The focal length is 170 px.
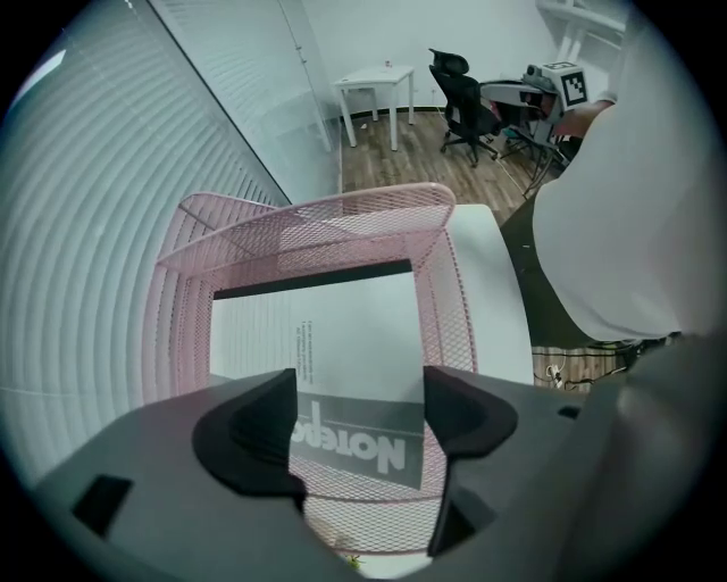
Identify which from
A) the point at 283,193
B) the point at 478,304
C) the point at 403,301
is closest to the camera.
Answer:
the point at 403,301

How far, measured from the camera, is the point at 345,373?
104 mm

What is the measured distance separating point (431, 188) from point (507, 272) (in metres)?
0.40

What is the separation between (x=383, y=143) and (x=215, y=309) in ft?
7.34

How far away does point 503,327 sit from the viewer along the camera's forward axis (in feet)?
1.05

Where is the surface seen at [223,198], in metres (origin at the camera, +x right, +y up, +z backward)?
(-0.188, 0.122, -0.175)

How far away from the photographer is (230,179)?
0.913ft

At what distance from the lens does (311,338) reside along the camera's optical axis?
114 millimetres

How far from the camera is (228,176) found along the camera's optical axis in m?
0.27

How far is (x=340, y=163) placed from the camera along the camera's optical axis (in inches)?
61.10

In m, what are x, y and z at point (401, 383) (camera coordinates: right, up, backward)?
(0.026, -0.064, -0.106)

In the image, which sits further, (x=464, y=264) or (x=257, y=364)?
(x=464, y=264)

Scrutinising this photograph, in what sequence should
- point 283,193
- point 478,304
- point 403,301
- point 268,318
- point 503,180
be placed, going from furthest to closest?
point 503,180, point 283,193, point 478,304, point 268,318, point 403,301

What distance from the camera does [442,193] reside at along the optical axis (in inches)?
3.90

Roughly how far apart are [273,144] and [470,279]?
715 mm

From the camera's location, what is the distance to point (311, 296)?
12.5 centimetres

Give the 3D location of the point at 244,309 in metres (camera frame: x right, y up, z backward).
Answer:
(-0.104, -0.018, -0.133)

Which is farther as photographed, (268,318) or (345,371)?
(268,318)

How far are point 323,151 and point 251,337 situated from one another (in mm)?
1350

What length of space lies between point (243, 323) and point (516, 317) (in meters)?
0.50

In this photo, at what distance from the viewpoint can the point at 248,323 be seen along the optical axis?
132 millimetres

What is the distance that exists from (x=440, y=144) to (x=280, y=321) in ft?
7.59

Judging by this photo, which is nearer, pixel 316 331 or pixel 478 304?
pixel 316 331
